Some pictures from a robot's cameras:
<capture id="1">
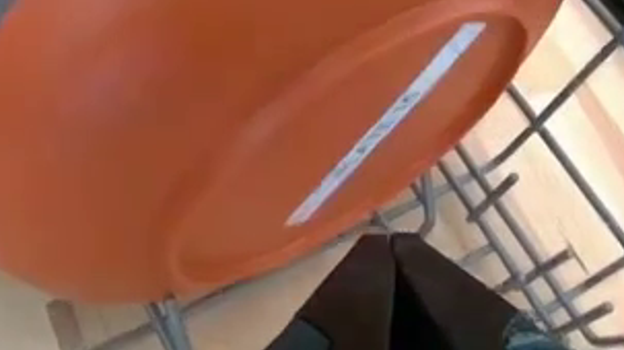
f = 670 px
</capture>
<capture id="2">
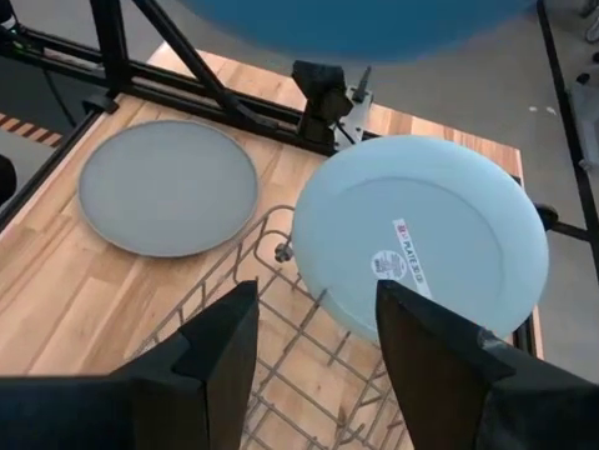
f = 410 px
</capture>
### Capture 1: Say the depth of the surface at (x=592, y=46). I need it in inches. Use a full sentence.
The camera sees the surface at (x=592, y=46) at a depth of 15.7 inches.

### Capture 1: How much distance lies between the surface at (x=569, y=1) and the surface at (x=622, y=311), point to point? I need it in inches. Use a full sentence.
A straight line from the surface at (x=569, y=1) to the surface at (x=622, y=311) would be 7.9 inches long.

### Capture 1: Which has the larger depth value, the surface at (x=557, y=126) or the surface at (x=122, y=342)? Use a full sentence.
Measured from the camera, the farther of the surface at (x=557, y=126) and the surface at (x=122, y=342) is the surface at (x=557, y=126).

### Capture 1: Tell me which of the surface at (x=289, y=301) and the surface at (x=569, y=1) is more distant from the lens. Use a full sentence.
Measured from the camera, the farther of the surface at (x=289, y=301) and the surface at (x=569, y=1) is the surface at (x=569, y=1).

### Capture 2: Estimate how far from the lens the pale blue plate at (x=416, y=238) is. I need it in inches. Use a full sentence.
The pale blue plate at (x=416, y=238) lies at roughly 15.6 inches from the camera.

